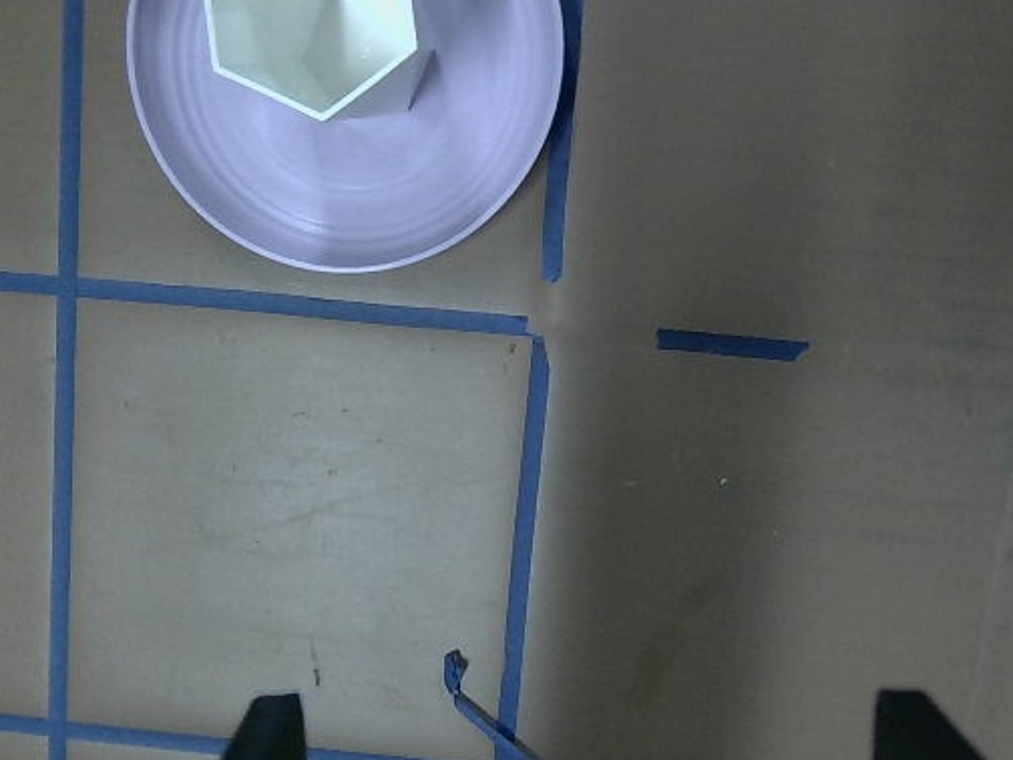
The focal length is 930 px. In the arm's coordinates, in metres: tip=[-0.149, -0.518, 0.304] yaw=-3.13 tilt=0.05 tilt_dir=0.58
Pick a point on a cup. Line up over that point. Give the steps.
Cup: pixel (312, 7)
Spot straight below the gripper: (572, 400)
Offset right in the picture ≈ -0.119 m
Offset up in the picture ≈ 0.188 m
Picture right, in the arm's axes = (cos(yaw), sin(yaw)) = (cos(-3.13), sin(-3.13)) = (-1.000, -0.012)
Picture up, in the arm's axes = (-sin(yaw), cos(yaw)) = (0.012, -1.000)
Move = offset right * picture right + offset up * picture up = -0.119 * (-1.000, -0.012) + 0.188 * (0.012, -1.000) = (0.121, -0.187) m
Goal = tip + move = (-0.149, -0.518) + (0.121, -0.187) = (-0.028, -0.705) m
Distance to move = sqrt(0.121^2 + (-0.187)^2) = 0.223 m
Already lined up (within 0.02 m)? 0.223 >= 0.02, so no
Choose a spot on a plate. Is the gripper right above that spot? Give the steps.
Plate: pixel (457, 163)
Spot straight below the gripper: (572, 400)
Offset right in the picture ≈ -0.054 m
Offset up in the picture ≈ 0.117 m
Picture right, in the arm's axes = (cos(yaw), sin(yaw)) = (cos(-3.13), sin(-3.13)) = (-1.000, -0.012)
Picture up, in the arm's axes = (-sin(yaw), cos(yaw)) = (0.012, -1.000)
Move = offset right * picture right + offset up * picture up = -0.054 * (-1.000, -0.012) + 0.117 * (0.012, -1.000) = (0.055, -0.116) m
Goal = tip + move = (-0.149, -0.518) + (0.055, -0.116) = (-0.094, -0.634) m
Distance to move = sqrt(0.055^2 + (-0.116)^2) = 0.128 m
Lined up (within 0.02 m)? 0.128 >= 0.02, so no
